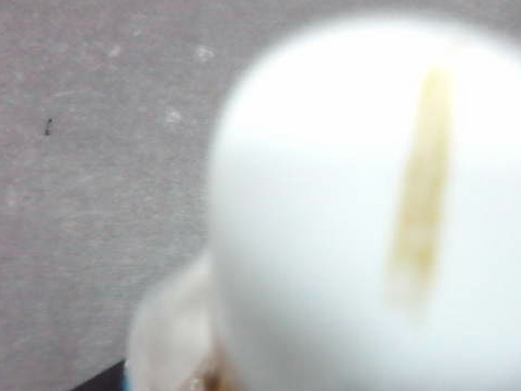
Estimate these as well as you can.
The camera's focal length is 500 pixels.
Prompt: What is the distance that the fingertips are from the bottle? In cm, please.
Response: 11 cm

